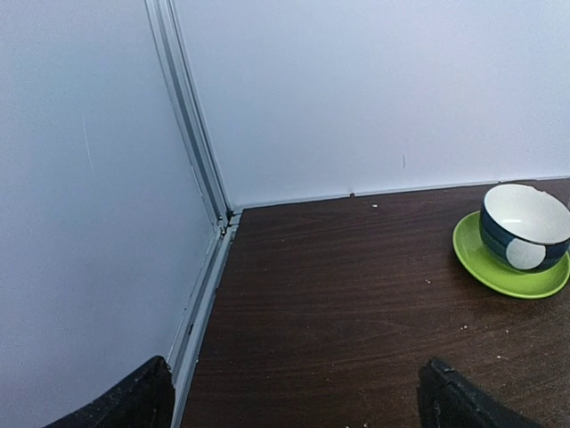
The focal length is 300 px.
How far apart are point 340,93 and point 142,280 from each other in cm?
35.0

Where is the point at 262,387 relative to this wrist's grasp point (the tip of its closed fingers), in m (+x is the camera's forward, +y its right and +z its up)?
(0.135, -0.027, -0.086)

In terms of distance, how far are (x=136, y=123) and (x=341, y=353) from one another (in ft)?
1.037

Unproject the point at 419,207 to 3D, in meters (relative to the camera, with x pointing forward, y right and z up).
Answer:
(0.402, 0.181, 0.022)

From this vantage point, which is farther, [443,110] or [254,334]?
[443,110]

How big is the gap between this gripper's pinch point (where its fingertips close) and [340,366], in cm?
16.1

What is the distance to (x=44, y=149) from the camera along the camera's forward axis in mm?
166

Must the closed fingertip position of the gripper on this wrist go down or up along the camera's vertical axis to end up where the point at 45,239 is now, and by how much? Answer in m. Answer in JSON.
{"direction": "up", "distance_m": 0.041}

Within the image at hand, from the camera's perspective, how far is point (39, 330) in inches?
5.67

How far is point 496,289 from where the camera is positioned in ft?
0.785

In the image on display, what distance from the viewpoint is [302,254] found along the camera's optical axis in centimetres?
36.3

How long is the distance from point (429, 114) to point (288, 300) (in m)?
0.337

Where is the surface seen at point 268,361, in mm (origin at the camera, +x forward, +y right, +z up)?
(249, -22, -124)

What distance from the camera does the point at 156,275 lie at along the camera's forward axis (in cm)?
30.6

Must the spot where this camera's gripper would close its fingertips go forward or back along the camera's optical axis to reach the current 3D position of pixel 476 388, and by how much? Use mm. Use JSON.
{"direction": "back", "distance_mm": 27}

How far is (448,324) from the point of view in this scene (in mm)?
243

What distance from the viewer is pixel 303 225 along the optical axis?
41.3 cm

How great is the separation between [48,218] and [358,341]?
274mm

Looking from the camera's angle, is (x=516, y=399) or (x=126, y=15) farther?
(x=126, y=15)

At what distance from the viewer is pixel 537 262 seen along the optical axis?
8.67 inches

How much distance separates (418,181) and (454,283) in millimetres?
232

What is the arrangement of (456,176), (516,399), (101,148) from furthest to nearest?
(456,176), (101,148), (516,399)

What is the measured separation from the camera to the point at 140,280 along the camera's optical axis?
27.5cm

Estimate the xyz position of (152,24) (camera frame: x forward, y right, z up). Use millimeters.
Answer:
(314, -189, 268)

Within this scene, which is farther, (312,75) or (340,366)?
(312,75)

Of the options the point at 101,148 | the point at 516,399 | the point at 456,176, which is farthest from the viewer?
the point at 456,176

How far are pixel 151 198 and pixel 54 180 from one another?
0.141 m
